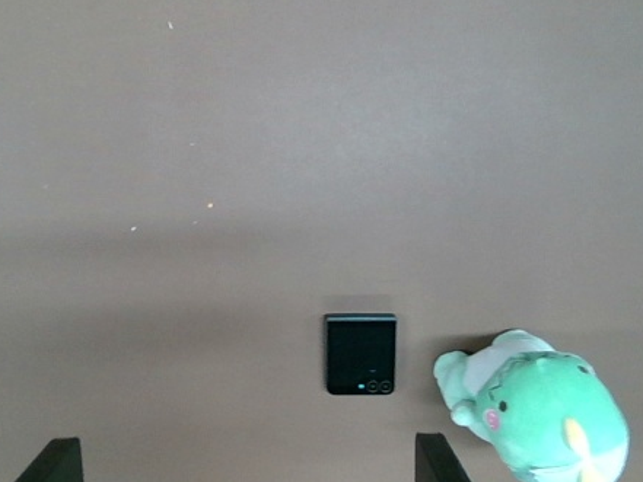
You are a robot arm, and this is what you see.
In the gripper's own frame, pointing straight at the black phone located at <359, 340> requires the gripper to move down.
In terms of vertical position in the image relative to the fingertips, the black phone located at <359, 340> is further up.
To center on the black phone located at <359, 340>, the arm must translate right.
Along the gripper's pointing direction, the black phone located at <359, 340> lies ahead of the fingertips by 0.40m.
